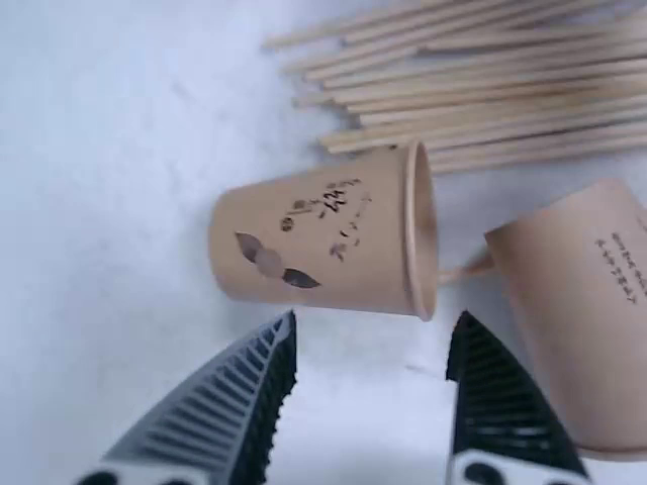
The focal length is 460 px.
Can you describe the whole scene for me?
Two tan paper cups with dark printed markings lie on a pale, whitish surface, and a bunch of thin wooden sticks is spread out near the top right. The black ridged fingers of a gripper reach in from the bottom edge.
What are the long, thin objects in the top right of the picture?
Thin wooden sticks
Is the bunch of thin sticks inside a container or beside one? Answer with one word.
Beside
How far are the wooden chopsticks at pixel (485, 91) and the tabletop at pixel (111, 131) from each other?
Close to 18.7cm.
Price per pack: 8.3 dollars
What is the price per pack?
8.3 dollars
